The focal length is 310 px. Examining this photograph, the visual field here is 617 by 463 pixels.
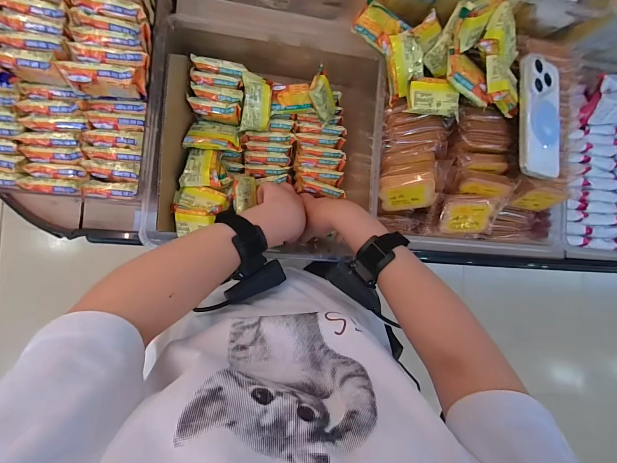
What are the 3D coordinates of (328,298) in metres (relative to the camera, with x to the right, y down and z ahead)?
(0.026, 0.088, 0.405)

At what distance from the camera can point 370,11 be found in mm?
409

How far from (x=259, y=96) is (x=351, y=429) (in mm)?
433

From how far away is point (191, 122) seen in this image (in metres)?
0.464

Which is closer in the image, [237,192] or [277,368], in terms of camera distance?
[277,368]

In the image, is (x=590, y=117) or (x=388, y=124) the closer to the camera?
(x=388, y=124)

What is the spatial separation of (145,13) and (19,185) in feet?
0.809

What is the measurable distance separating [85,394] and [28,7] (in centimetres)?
39.6

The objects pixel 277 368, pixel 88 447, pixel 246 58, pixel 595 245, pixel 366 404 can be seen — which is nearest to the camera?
pixel 88 447

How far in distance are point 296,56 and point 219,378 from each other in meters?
0.466

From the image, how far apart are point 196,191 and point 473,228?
1.323ft

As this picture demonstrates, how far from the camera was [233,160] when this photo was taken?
498mm

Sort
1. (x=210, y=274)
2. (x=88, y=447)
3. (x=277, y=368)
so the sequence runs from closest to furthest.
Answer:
(x=88, y=447) < (x=277, y=368) < (x=210, y=274)

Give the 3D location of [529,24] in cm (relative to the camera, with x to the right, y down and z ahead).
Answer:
(31.2, -29.2, 43.7)

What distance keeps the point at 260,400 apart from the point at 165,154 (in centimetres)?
33.1

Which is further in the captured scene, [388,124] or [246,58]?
[246,58]

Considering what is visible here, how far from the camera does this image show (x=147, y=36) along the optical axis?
36.2 cm

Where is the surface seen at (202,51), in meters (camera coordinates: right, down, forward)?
(-0.156, -0.264, 0.456)

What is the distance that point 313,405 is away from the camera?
0.721 ft

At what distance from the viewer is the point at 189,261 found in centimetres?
29.6

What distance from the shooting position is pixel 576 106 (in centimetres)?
49.4

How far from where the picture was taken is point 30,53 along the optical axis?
12.78 inches

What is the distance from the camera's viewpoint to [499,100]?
0.382 meters
